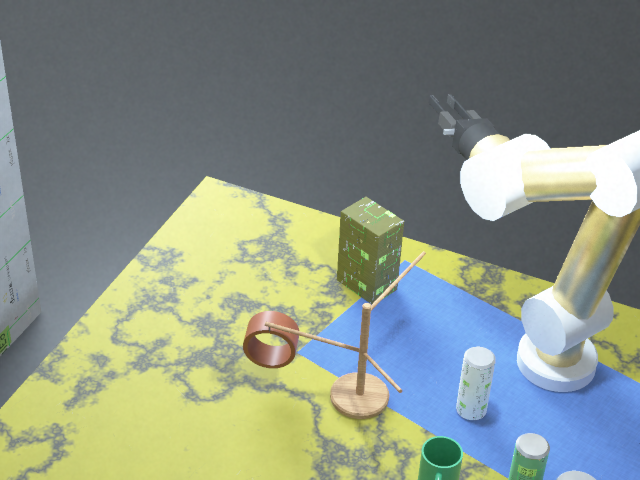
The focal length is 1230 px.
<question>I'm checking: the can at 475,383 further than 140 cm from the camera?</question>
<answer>Yes.</answer>
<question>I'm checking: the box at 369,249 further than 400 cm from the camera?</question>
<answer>No.</answer>
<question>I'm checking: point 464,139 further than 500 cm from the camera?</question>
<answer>No.</answer>
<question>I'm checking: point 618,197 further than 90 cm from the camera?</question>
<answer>Yes.</answer>
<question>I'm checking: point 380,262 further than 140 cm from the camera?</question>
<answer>Yes.</answer>
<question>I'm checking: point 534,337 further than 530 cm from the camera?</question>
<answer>No.</answer>
